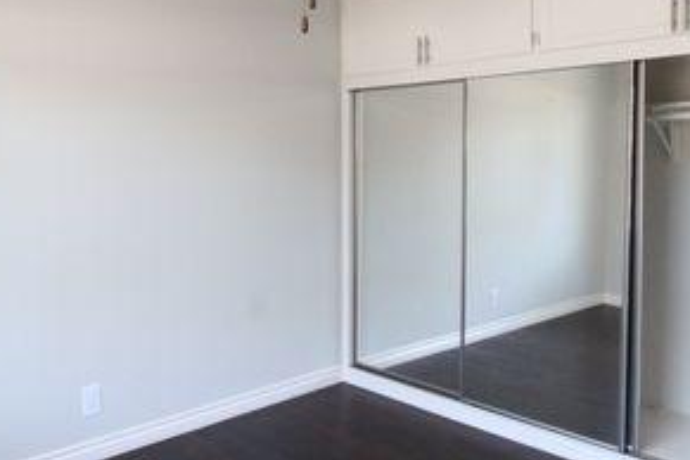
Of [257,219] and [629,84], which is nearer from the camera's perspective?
[629,84]

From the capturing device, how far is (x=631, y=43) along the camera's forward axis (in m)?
2.91

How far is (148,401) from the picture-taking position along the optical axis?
3280mm

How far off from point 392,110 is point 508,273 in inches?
43.6

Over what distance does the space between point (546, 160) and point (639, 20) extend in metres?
0.88

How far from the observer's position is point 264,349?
3.78 meters

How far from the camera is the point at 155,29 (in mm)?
3126

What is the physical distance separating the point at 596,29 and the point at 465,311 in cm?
157

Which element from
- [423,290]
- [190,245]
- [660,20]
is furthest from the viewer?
[423,290]

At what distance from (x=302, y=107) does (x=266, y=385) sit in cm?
154

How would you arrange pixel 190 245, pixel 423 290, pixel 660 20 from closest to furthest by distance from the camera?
pixel 660 20 → pixel 190 245 → pixel 423 290

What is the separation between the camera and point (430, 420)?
12.3 feet

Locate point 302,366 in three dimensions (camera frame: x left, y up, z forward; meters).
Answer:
(0.26, -0.77, 4.01)

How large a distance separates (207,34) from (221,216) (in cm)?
93

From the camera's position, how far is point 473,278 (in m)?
3.79

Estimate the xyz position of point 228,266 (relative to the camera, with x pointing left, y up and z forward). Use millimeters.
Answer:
(610, -186, 3542)

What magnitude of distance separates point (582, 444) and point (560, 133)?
4.70 ft

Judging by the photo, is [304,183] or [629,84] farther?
[304,183]

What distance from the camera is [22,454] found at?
9.41 feet

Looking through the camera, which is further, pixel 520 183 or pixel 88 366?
pixel 520 183

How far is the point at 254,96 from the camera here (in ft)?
11.8

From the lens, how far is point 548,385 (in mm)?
3649

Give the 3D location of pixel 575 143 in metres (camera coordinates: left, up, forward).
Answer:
(-1.08, 0.42, 3.42)
